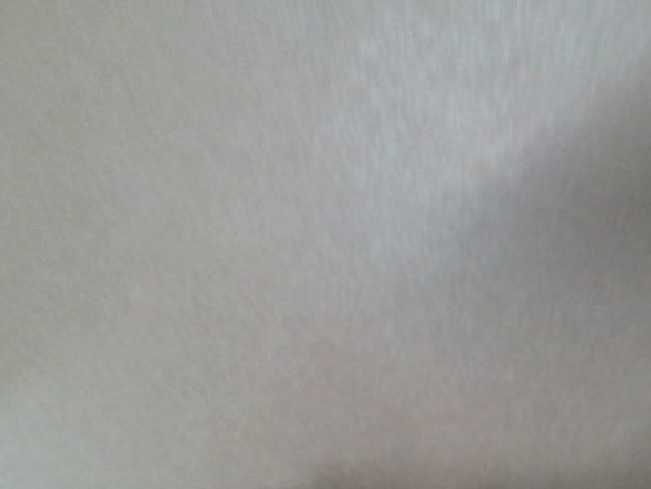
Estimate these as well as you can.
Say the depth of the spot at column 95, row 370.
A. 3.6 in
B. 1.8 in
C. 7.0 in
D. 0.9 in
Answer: C. 7.0 in
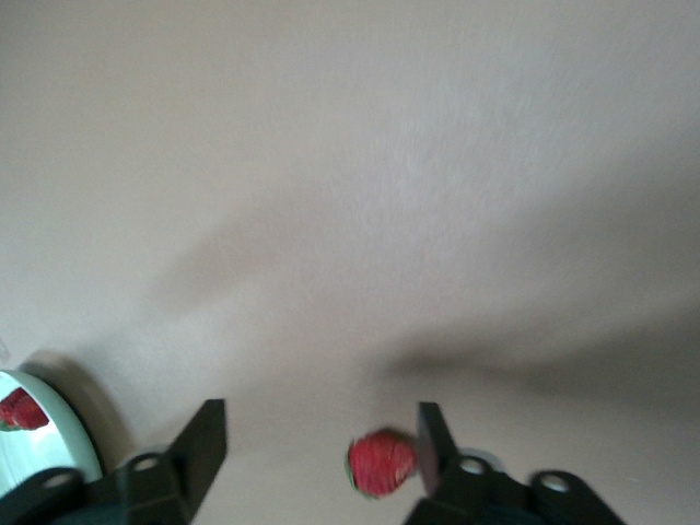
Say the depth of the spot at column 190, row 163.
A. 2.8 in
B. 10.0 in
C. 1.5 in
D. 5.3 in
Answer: B. 10.0 in
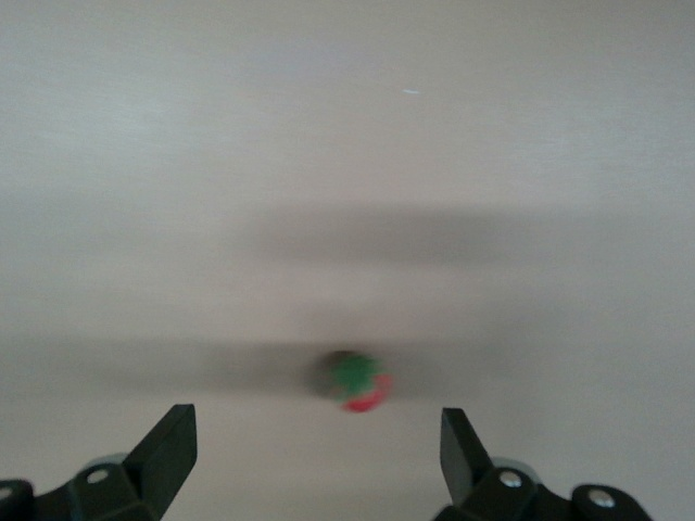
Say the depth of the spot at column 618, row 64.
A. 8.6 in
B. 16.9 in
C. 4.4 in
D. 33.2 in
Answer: A. 8.6 in
